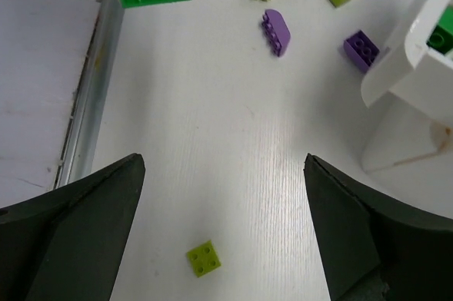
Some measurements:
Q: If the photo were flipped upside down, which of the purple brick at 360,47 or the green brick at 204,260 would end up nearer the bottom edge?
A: the purple brick
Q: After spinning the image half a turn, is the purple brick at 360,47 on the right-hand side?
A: no
